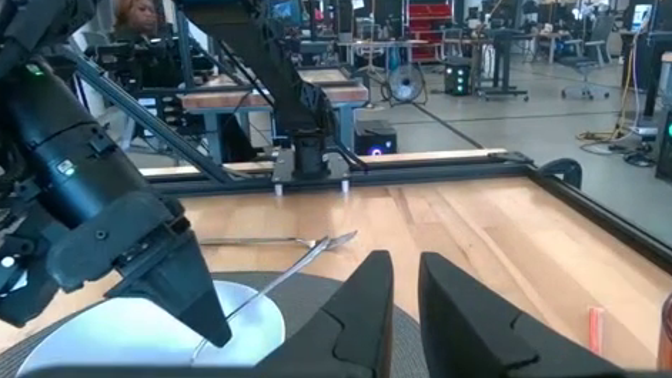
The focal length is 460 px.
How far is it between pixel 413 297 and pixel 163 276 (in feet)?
0.849

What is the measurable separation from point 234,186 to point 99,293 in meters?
0.323

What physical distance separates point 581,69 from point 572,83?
7.53 inches

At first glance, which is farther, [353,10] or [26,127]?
[353,10]

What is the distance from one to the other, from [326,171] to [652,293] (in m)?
0.485

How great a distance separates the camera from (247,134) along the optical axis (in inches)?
86.16

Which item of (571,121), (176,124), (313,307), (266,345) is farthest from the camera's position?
(571,121)

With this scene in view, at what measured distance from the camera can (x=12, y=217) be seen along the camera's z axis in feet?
0.804

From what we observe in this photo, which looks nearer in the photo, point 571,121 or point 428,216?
point 428,216

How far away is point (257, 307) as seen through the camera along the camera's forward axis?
0.340 metres

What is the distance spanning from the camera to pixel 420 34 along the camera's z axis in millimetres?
4578

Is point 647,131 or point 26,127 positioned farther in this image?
point 647,131

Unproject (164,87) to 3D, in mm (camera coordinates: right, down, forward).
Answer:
(-810, -479, 2262)

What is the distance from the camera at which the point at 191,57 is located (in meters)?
2.330

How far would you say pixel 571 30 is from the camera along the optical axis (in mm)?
4514

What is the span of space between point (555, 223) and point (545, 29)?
15.094 feet

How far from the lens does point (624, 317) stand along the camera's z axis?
401mm

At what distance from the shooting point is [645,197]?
2835 mm

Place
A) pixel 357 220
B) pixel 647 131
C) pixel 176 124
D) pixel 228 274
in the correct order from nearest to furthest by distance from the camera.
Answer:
1. pixel 228 274
2. pixel 357 220
3. pixel 176 124
4. pixel 647 131

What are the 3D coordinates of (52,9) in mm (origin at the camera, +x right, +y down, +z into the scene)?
(-144, -91, 246)

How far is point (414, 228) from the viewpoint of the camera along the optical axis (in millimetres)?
609

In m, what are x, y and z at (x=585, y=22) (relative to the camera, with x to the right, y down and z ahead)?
(2.454, -1.639, 4.455)

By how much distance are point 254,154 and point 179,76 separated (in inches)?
21.66
